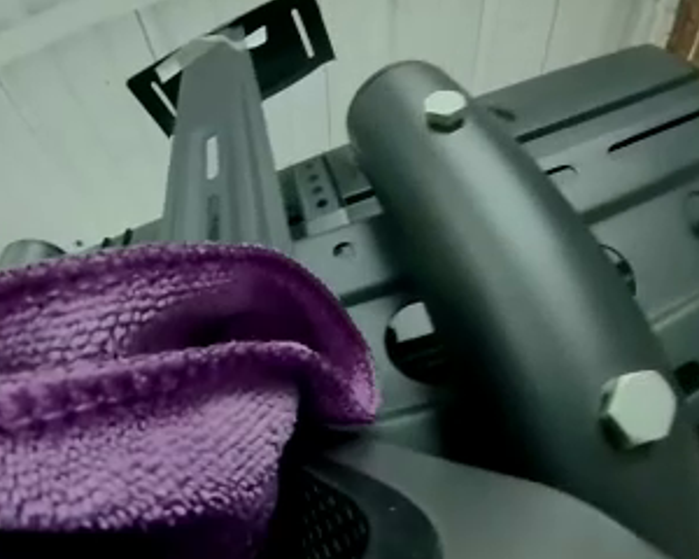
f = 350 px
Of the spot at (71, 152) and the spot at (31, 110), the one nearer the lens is the spot at (31, 110).
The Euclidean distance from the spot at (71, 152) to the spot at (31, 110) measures 29.7 cm.
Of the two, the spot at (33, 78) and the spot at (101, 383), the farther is the spot at (33, 78).
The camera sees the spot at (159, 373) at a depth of 6.0 cm.
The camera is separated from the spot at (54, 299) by 4.8 cm.
